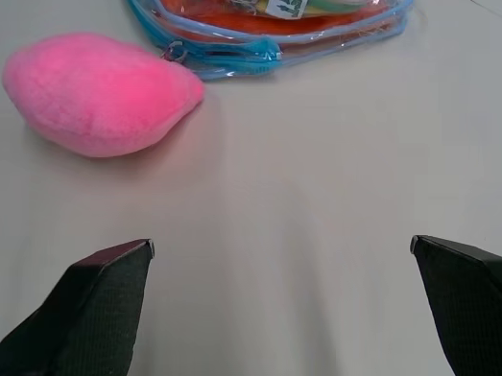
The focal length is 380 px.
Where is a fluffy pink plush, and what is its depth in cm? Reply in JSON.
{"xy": [100, 96], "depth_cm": 16.8}
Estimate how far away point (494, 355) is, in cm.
6.8
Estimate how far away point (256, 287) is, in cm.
18.7
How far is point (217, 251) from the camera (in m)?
0.195
